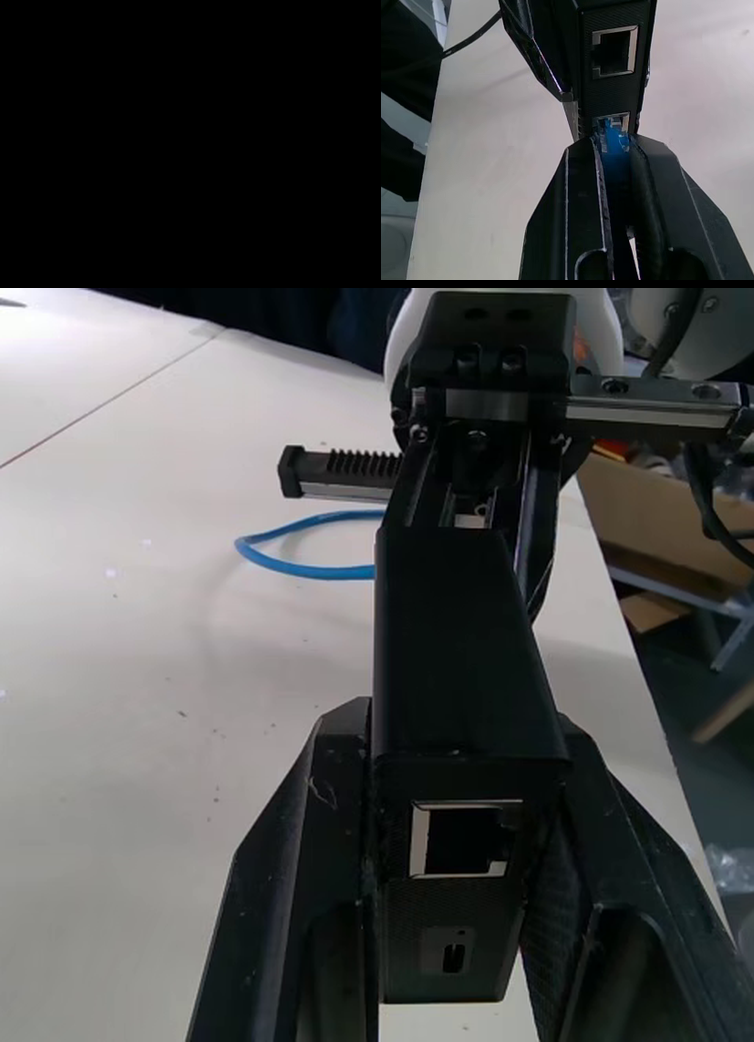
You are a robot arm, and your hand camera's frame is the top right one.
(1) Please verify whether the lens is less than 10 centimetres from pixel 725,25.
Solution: No.
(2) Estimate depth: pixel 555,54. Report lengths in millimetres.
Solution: Roughly 91 millimetres.
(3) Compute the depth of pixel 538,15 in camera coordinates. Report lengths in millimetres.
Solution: 93 millimetres, roughly.
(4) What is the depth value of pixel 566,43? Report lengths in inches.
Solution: 3.5 inches.
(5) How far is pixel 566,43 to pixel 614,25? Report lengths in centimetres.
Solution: They're about 1.4 centimetres apart.
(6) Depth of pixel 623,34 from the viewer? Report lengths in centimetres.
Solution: Estimated at 8.2 centimetres.
